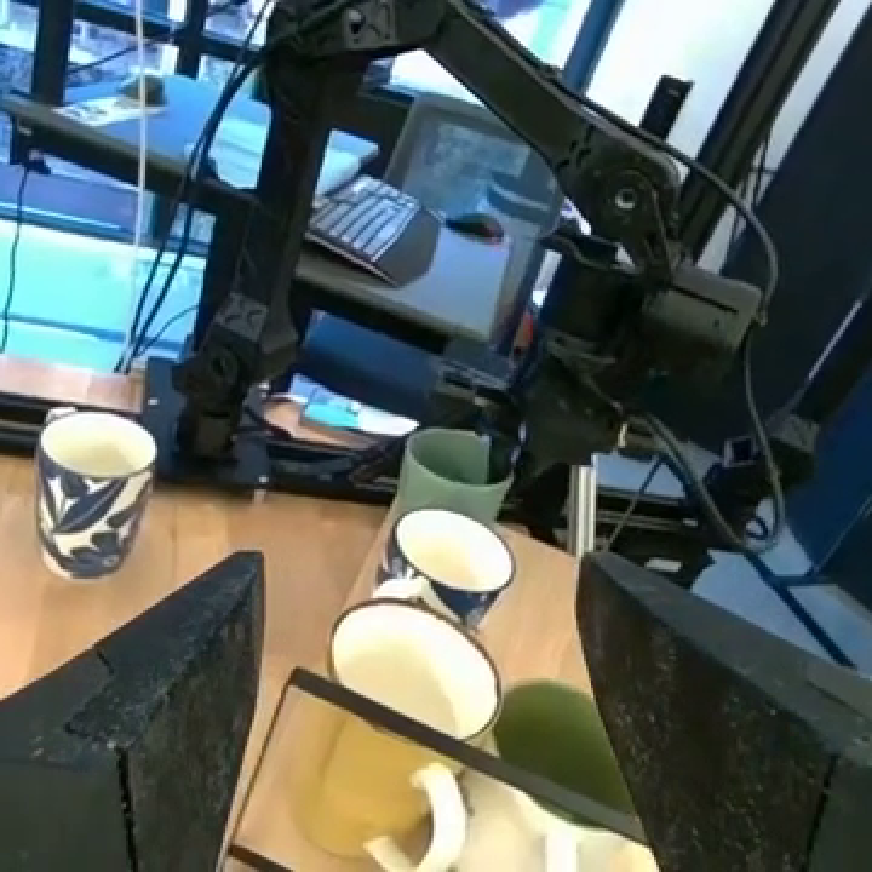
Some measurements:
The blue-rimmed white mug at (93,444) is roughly 7.7 cm across.
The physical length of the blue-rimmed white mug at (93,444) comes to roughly 12.9 cm.
